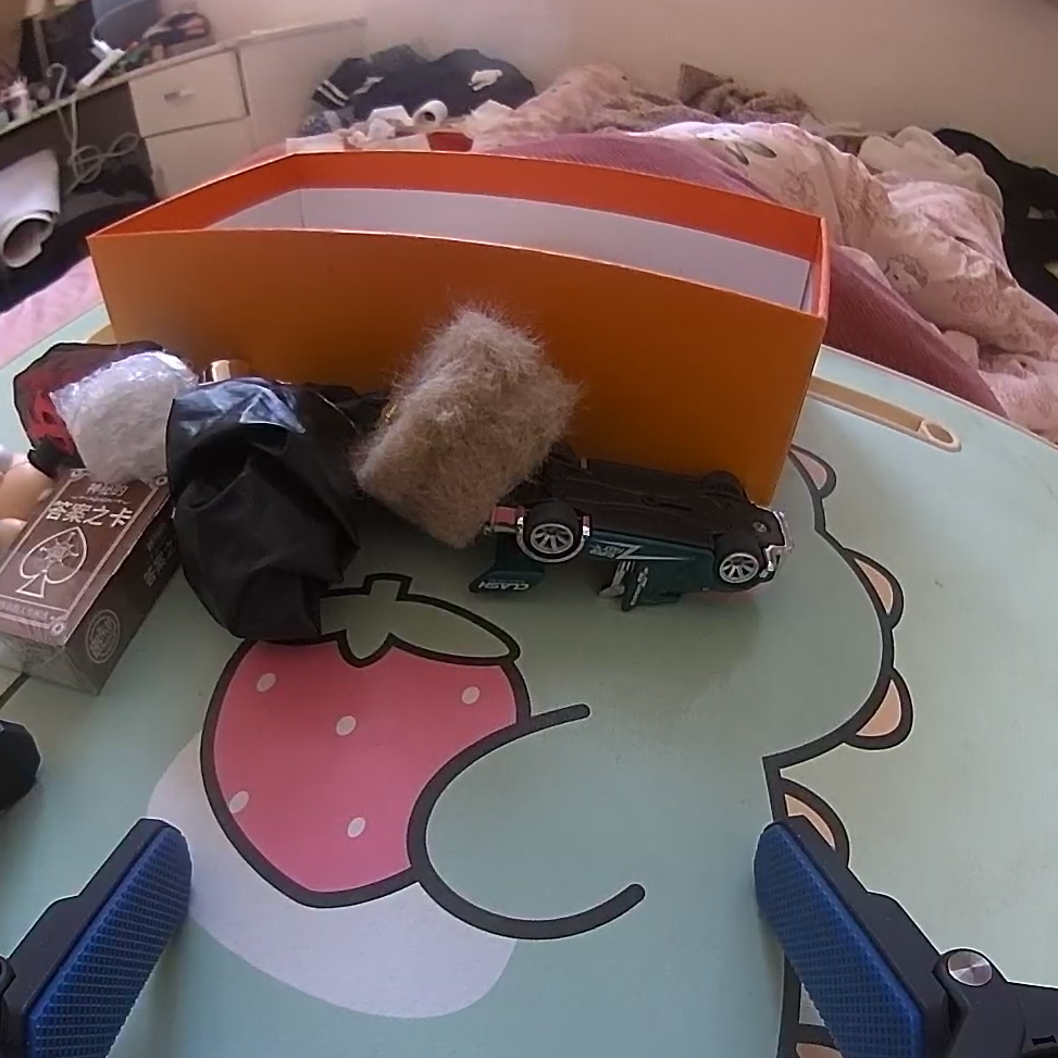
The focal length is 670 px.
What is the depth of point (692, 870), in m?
0.115
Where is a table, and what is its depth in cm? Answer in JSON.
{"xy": [963, 657], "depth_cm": 14.4}
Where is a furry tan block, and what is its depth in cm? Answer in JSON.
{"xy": [469, 439], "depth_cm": 12.9}
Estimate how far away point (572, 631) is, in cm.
15.3
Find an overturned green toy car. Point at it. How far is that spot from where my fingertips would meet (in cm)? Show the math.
Where the fingertips would meet: pixel (480, 806), depth ≈ 12.9 cm
Overturned green toy car: pixel (637, 543), depth ≈ 14.2 cm
Forward = object depth - fingertip depth = 14.2 - 12.9 = 1.3 cm
Right of the fingertips ≈ 3.4 cm
Down from the fingertips ≈ -5.4 cm
Straight-line distance = sqrt(forward^2 + right^2 + down^2) = sqrt(1.3^2 + 3.4^2 + (-5.4)^2) = 6.5 cm
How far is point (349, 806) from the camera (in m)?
0.125
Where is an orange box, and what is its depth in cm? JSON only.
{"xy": [383, 297], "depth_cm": 15.3}
